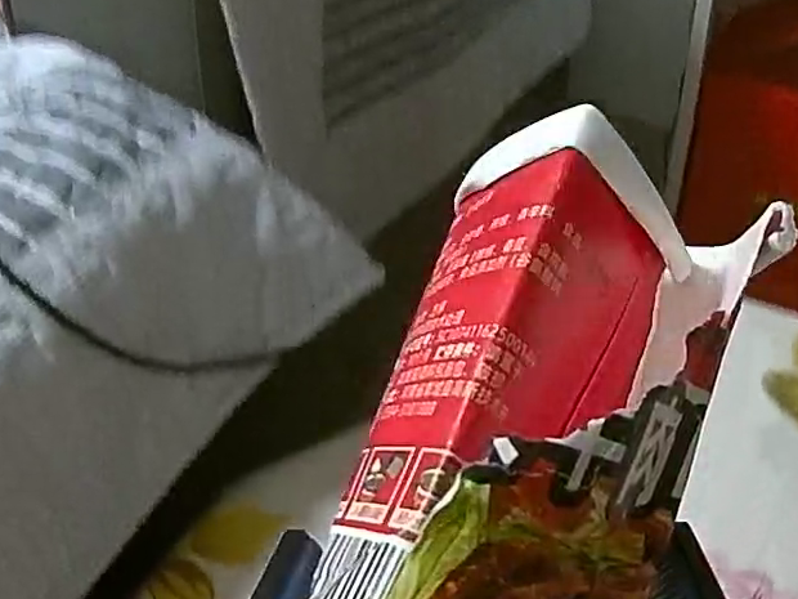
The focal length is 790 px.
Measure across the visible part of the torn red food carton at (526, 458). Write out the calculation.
Real size ~ 3.9 cm
Endpoints: (382, 402), (673, 516)
Size in pixels = sqrt((673 - 382)**2 + (516 - 402)**2) = 313 px
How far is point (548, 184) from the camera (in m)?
0.10
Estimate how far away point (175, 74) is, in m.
0.40
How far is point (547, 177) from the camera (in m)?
0.11
